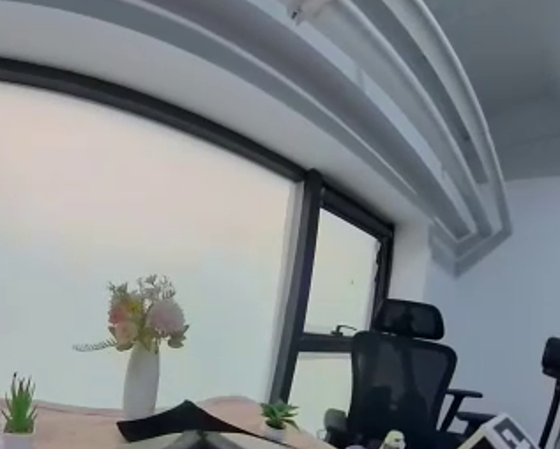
Question: Need the camera-distance difference: the surface at <302, 198> minus the surface at <151, 232>. (in inches) Just the number.
Answer: 20

Question: From this vantage point, how far off is the surface at <200, 198>? (in inches) Just the number.
Answer: 44

Question: Of the surface at <179, 419> and the surface at <76, 168>, is the latter farther from the camera?
Answer: Yes.

Question: How far does the surface at <260, 315> lie from the point of view of this shot? (in inches) Just the number.
Answer: 49

